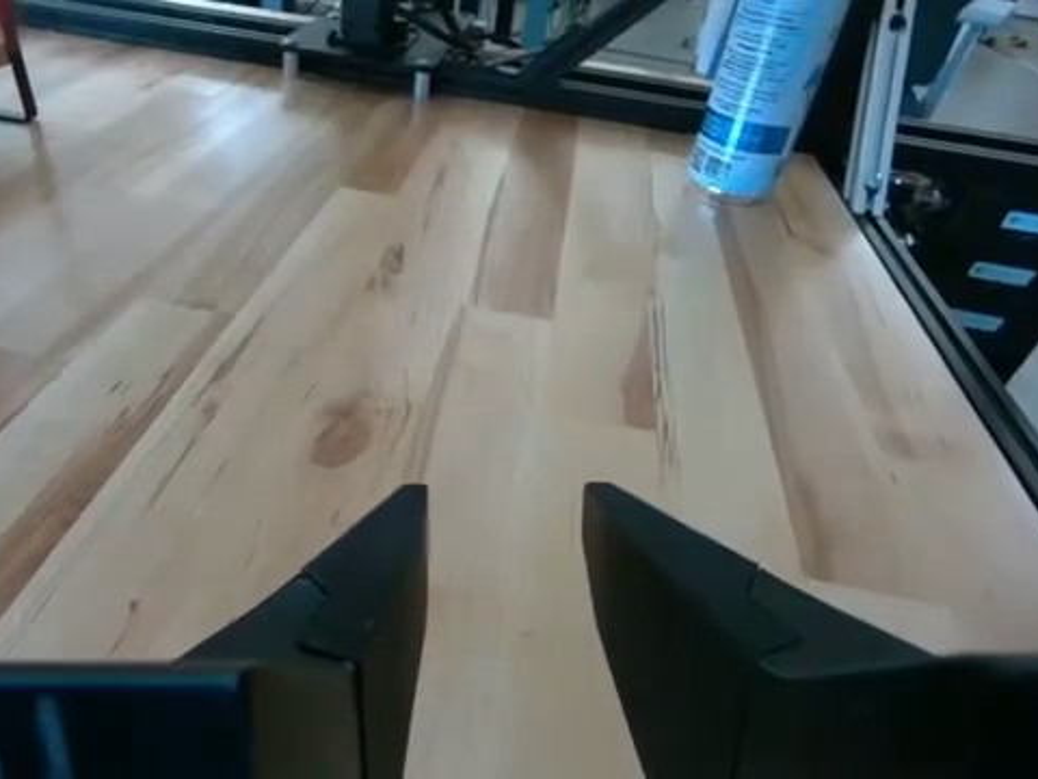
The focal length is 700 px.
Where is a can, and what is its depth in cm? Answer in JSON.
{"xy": [781, 33], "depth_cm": 38.9}
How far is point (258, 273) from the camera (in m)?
0.325
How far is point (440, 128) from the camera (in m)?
0.500
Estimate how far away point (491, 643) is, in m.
0.191
